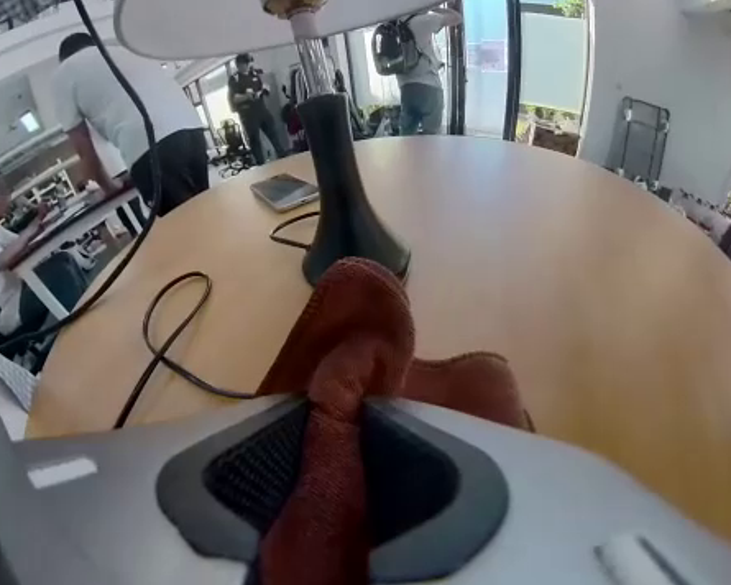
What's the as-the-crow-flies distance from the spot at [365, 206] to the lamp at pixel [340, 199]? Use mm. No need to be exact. 21 mm
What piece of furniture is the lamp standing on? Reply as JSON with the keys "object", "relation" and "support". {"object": "lamp", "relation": "on", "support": "table"}
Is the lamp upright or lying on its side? The lamp is upright.
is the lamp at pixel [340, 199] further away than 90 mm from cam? yes
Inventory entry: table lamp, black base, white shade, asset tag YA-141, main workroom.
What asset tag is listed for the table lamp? The asset tag listed for the table lamp is YA-141.
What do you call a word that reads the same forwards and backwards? A palindrome
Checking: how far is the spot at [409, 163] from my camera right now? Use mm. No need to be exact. 431 mm
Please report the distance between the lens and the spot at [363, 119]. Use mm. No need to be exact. 3597 mm
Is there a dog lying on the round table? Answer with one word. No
